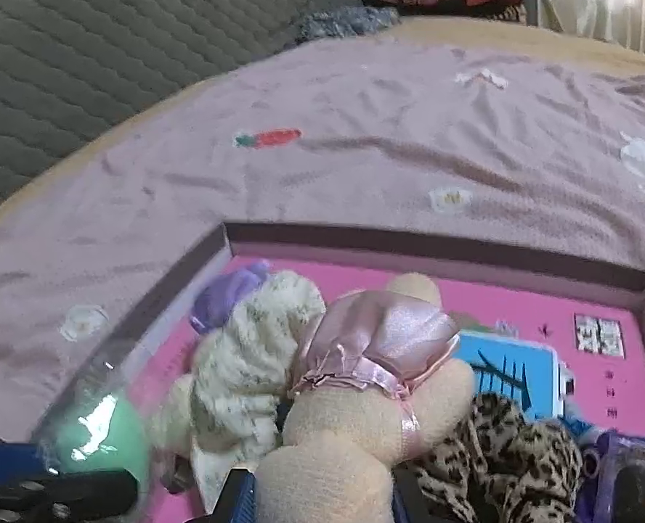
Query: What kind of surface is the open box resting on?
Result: It is resting on a pale pinkish bed sheet or cloth with small printed designs.
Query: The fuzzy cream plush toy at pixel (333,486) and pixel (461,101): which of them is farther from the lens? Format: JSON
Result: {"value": "pixel (461,101)"}
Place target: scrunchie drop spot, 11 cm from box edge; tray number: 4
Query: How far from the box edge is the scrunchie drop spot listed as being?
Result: 11 cm
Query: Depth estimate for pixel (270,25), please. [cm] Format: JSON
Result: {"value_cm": 111}
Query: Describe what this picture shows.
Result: A shallow box with a pink inside sits on a pale patterned sheet and holds a beige plush toy in shiny pink fabric, a leopard-print scrunchie, a blue item and other small things, with dark gripper parts at the bottom edge.
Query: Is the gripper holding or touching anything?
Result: The gripper's dark jaws seem to be around or against the beige plush toy at the bottom of the view.
